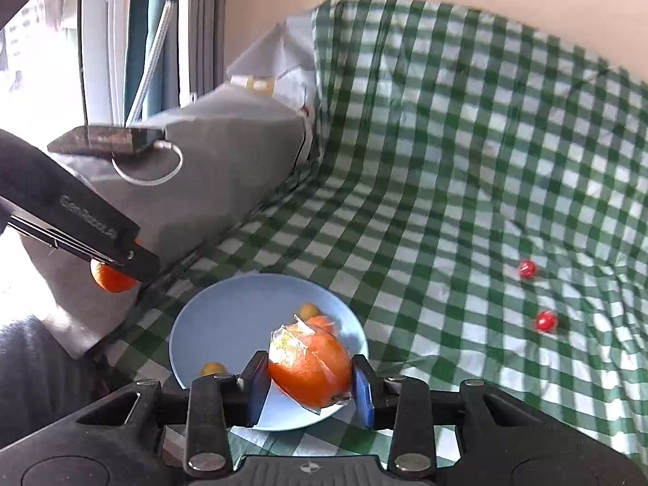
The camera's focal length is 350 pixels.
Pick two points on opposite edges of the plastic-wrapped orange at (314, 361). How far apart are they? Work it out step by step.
Physical span ≈ 2.9 cm
Opposite edges: (283, 391), (338, 339)
Span in pixels = sqrt((338 - 283)^2 + (391 - 339)^2) = 76 px
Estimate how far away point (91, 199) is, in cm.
10.8
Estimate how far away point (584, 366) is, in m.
0.37
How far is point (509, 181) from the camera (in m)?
0.60
